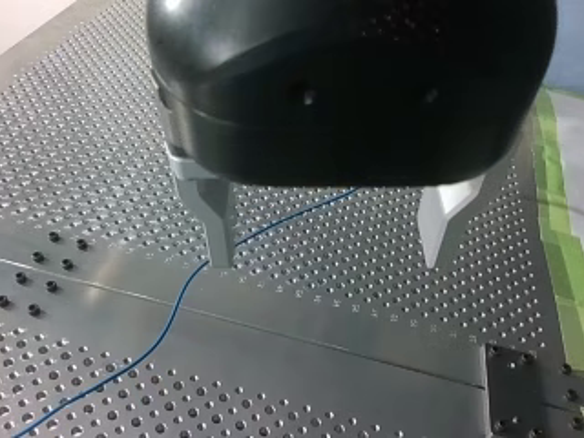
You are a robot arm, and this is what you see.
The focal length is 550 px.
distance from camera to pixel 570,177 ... 81 centimetres
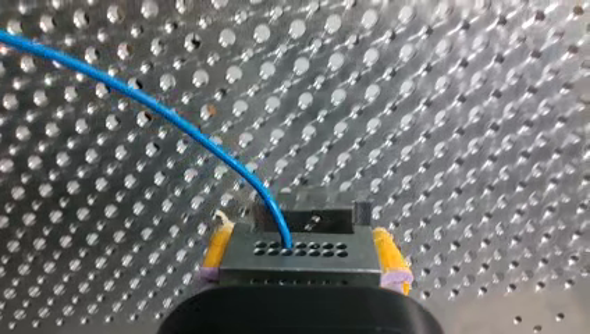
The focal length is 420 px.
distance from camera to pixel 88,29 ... 24 centimetres
